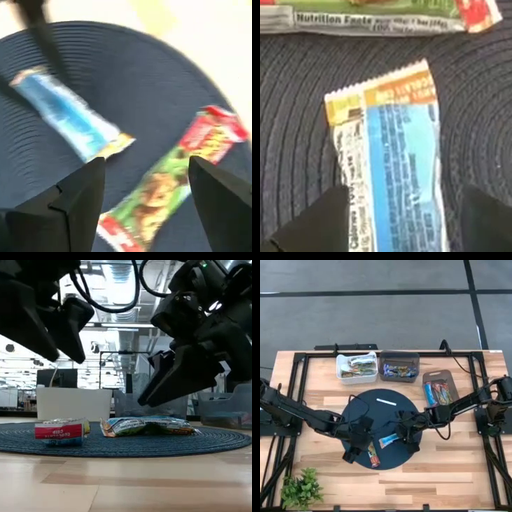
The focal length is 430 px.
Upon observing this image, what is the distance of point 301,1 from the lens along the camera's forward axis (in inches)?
6.44

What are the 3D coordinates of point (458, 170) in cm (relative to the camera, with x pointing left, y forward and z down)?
(-2.5, 15.4, 1.6)

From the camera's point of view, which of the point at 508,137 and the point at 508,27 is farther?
the point at 508,27

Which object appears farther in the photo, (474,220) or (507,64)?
(507,64)

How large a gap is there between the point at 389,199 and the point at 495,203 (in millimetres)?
40

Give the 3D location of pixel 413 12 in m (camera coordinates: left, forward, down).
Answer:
(-0.010, 0.170, -0.044)

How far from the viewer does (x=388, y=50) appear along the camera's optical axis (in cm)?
17.7

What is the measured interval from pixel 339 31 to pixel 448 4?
0.147ft

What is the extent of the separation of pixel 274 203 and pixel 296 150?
2.0 centimetres

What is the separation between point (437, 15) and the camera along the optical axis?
0.562ft

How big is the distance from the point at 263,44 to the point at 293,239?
0.12 m

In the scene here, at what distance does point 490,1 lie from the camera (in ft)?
0.58

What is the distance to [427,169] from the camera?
13.4 centimetres

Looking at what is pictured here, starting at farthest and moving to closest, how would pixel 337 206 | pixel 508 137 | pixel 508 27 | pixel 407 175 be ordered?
pixel 508 27, pixel 508 137, pixel 407 175, pixel 337 206

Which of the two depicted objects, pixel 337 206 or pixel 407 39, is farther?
pixel 407 39

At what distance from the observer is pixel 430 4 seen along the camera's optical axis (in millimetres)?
171

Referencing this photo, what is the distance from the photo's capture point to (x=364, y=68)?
171 mm

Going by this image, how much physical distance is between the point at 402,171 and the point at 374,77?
5.1cm

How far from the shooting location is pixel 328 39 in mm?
177

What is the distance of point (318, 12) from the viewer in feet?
0.54

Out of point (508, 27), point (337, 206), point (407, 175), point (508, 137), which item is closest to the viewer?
point (337, 206)

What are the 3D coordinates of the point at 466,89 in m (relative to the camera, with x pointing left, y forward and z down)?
(-0.031, 0.172, -0.014)

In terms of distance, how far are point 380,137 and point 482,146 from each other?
0.145 ft
